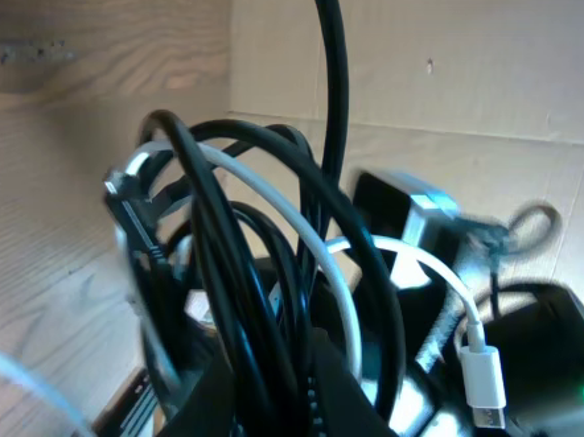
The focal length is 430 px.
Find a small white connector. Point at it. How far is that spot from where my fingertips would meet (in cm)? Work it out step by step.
Where the fingertips would meet: at (274, 351), depth: about 9.5 cm
Small white connector: at (477, 355), depth: about 19.6 cm
Ahead = object depth - fingertip depth = 19.6 - 9.5 = 10.1 cm
Right of the fingertips: about 9.2 cm
Down from the fingertips: about 3.8 cm
Total distance = sqrt(ahead^2 + right^2 + down^2) = sqrt(10.1^2 + 9.2^2 + 3.8^2) = 14.2 cm
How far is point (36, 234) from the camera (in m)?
0.37
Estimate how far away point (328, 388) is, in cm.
6.6
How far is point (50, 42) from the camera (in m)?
0.35
